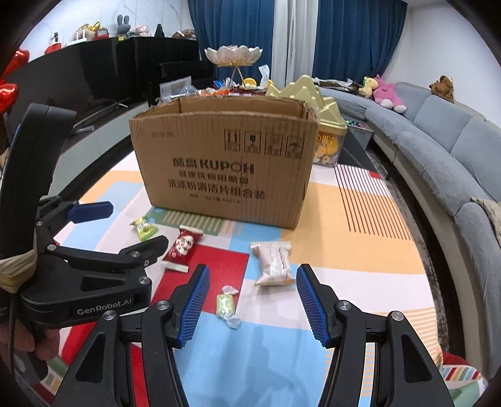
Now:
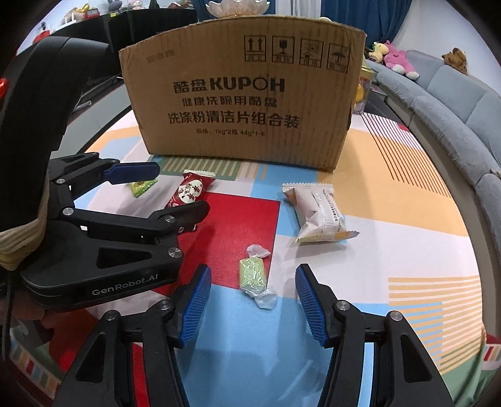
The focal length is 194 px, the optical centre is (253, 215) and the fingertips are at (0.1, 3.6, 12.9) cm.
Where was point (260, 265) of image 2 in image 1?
[230, 299]
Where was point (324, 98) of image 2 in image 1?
[284, 178]
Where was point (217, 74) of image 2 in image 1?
[204, 157]
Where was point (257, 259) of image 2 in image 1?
[229, 295]
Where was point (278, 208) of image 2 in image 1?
[248, 259]
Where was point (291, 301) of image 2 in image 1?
[251, 324]
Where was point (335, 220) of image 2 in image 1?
[283, 271]
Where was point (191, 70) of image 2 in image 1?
[186, 151]
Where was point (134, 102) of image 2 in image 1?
[141, 164]
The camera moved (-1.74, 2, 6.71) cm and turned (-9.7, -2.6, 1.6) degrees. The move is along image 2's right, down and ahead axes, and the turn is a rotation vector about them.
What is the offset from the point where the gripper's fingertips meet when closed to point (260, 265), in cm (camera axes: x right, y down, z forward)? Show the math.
In image 1: (230, 299)
Lens distortion: too large to triangulate
Depth: about 13.0 cm
Right of the camera = (x - centre x) * depth / focal length = (260 - 253) * 13.0 / 194 = 0.5 cm
Down from the camera = (y - centre y) * depth / focal length = (265 - 215) * 13.0 / 194 = 3.4 cm
From the fingertips = (right, down, depth) - fingertips = (0.5, 3.4, 13.0) - (0.1, 3.6, 12.9) = (0.4, -0.2, 0.1) cm
Between the fingers? yes
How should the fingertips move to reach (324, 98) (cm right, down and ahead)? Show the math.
In image 1: (284, 178)
Lens distortion: too large to triangulate
Depth: about 13.0 cm
Right of the camera: about 5.9 cm
Down from the camera: about -9.7 cm
From the fingertips = (right, down, depth) - fingertips = (5.9, -9.7, 13.0) - (0.1, 3.6, 12.9) = (5.8, -13.3, 0.1) cm
Between the fingers? no
